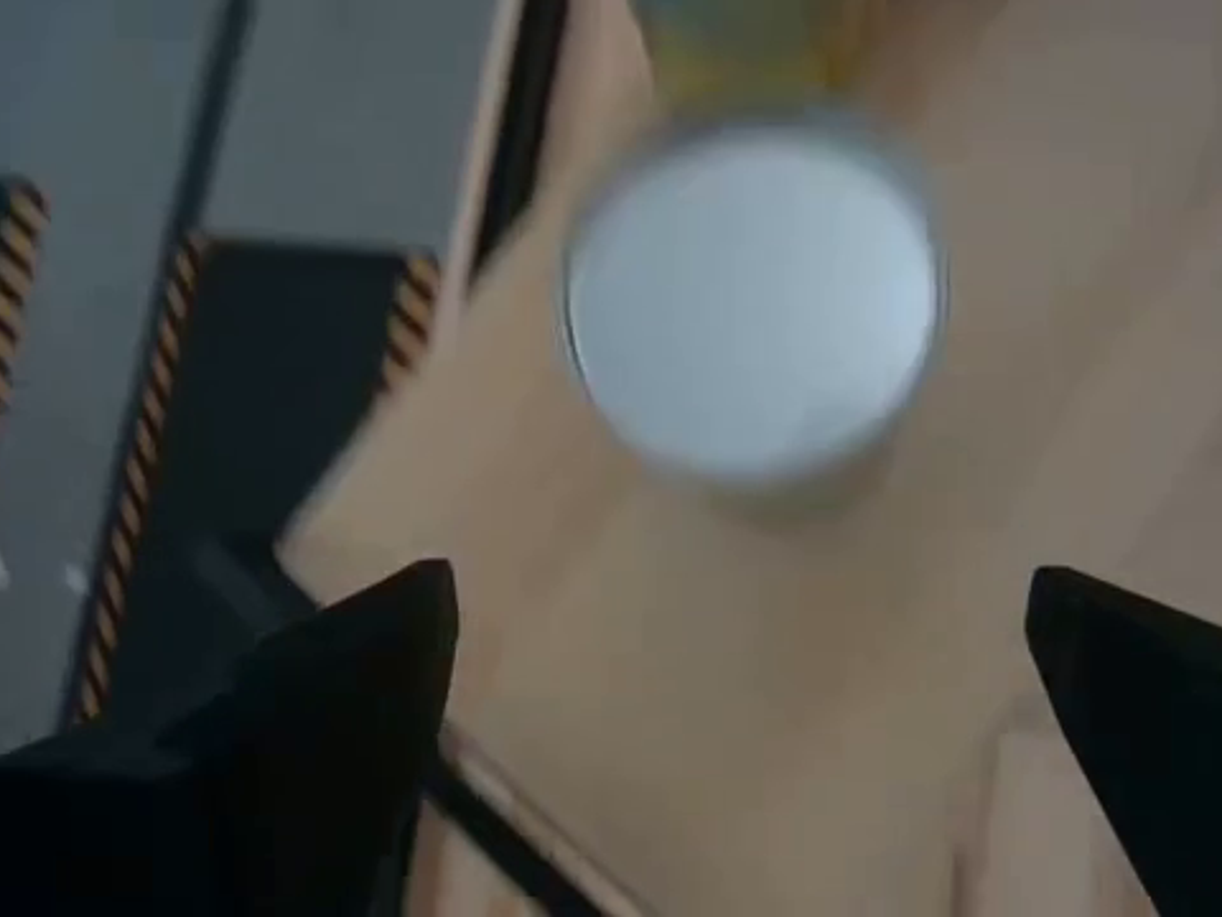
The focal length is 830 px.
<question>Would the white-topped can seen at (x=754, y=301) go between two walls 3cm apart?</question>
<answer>No.</answer>
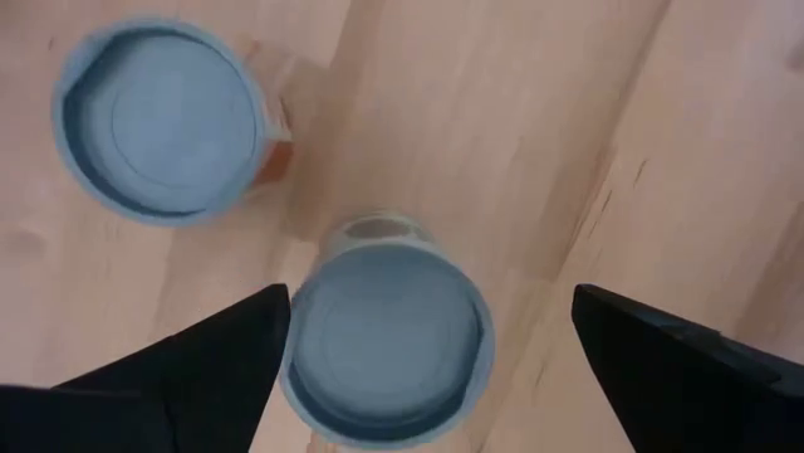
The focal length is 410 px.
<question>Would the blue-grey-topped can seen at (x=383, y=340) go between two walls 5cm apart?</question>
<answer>No.</answer>
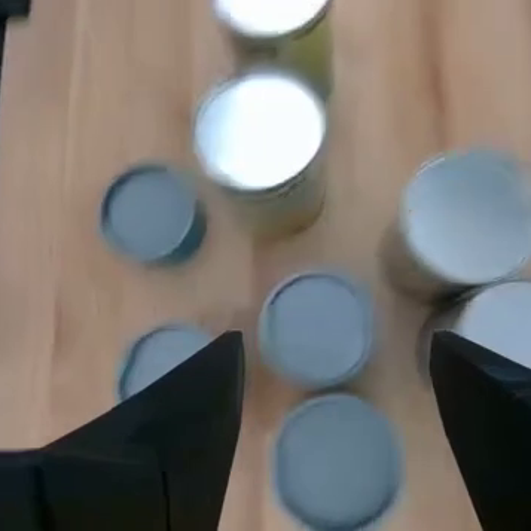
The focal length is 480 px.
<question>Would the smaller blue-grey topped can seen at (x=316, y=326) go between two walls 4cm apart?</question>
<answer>No.</answer>
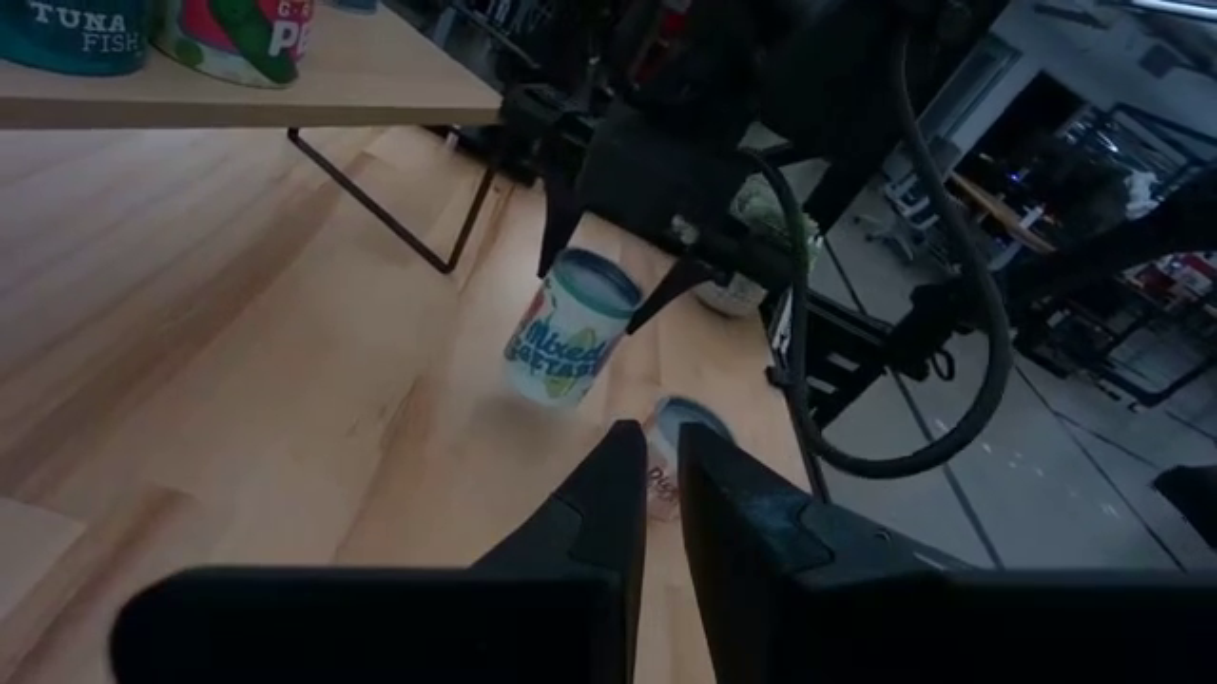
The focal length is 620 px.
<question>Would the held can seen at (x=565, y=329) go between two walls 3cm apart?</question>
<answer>No.</answer>
